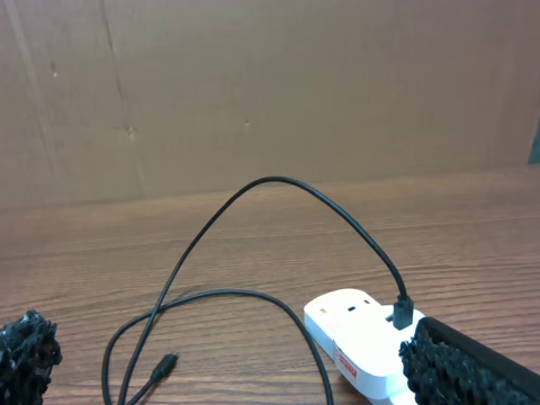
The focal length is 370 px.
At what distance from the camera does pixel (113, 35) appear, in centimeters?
About 52.6 cm.

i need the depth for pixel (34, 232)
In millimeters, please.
Roughly 538 mm.

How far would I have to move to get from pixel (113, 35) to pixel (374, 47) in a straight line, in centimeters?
I get 39.4 cm.

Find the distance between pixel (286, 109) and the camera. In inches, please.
Estimated at 23.3 in.

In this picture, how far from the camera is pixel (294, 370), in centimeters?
29.9 cm or so.

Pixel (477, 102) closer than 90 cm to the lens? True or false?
True

